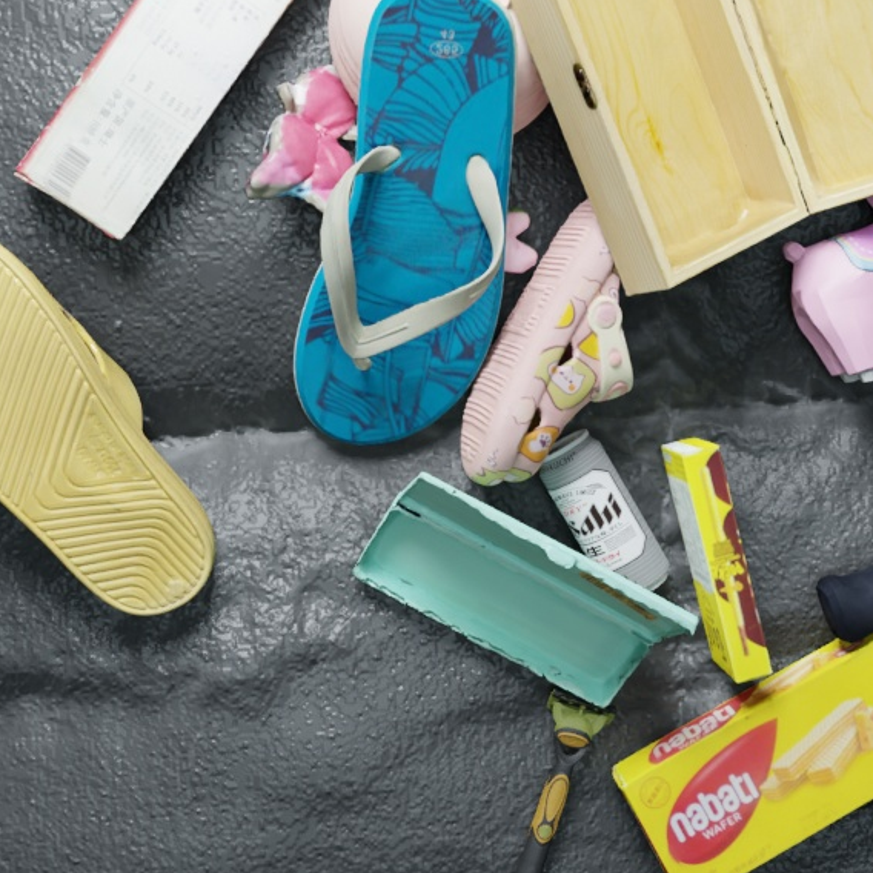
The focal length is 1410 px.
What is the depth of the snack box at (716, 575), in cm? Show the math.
Endpoints: (687, 437), (746, 683)
True size ~ 16.1 cm
Size in pixels = sqrt((746 - 687)**2 + (683 - 437)**2) = 253 px
Depth = focal length * true size / size in pixels = 1410 * 16.1 / 253 = 89.7 cm
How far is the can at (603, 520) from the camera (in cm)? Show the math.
Endpoints: (563, 436), (654, 591)
True size ~ 11.3 cm
Size in pixels = sqrt((654 - 563)**2 + (591 - 436)**2) = 180 px
Depth = focal length * true size / size in pixels = 1410 * 11.3 / 180 = 88.5 cm
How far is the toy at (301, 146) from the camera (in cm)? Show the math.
Endpoints: (329, 66), (287, 195)
True size ~ 8.3 cm
Size in pixels = sqrt((329 - 287)**2 + (195 - 66)**2) = 136 px
Depth = focal length * true size / size in pixels = 1410 * 8.3 / 136 = 86.1 cm
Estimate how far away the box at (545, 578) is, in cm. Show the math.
Endpoints: (381, 519), (641, 658)
True size ~ 17.9 cm
Size in pixels = sqrt((641 - 381)**2 + (658 - 519)**2) = 295 px
Depth = focal length * true size / size in pixels = 1410 * 17.9 / 295 = 85.6 cm
